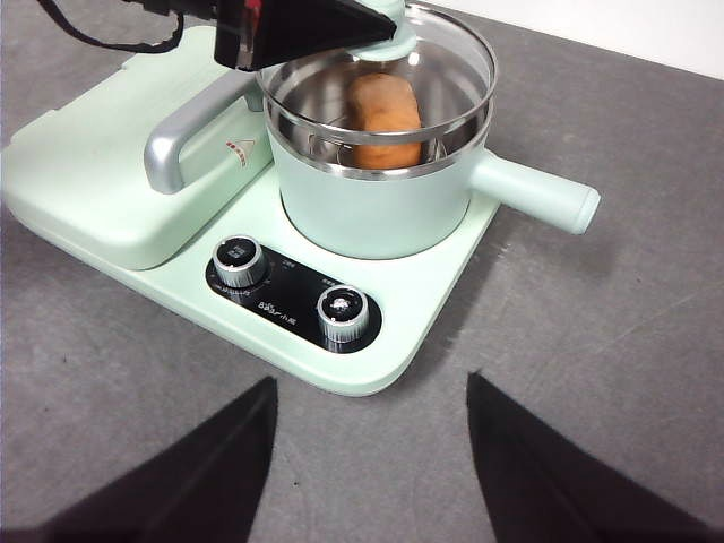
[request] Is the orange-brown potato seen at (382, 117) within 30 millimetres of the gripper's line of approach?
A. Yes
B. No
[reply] B
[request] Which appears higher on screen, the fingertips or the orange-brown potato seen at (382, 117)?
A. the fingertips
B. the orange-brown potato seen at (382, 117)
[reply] B
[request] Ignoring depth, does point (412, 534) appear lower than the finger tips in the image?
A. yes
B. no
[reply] A
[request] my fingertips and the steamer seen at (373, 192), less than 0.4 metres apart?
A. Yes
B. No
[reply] A
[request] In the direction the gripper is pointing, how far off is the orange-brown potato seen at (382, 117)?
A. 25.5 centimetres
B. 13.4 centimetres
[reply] A
